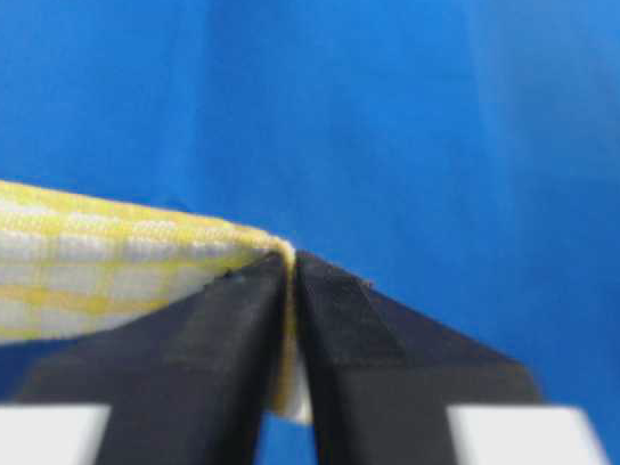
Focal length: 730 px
How much distance separates the camera from point (399, 307)? Answer in a sentence.
Answer:
From the viewpoint of this photo, point (399, 307) is 0.12 m away.
Does point (553, 27) fall at a range of less than 0.27 m from the camera? (yes/no)
Answer:
no
please estimate depth for point (194, 141)
Answer in a sentence.
Answer:
In this image, the depth of point (194, 141) is roughly 0.28 m.
How far is it from point (424, 294) over to point (194, 141)? Answer in a sentence.
Answer:
The 3D distance between point (424, 294) and point (194, 141) comes to 0.11 m.
point (424, 294) further from lens than point (376, 17)
(yes/no)
Answer:
no
Which is nearer in depth, point (100, 29) or point (221, 358)? Answer in a sentence.
Answer:
When point (100, 29) and point (221, 358) are compared by distance to the camera, the closer is point (221, 358).
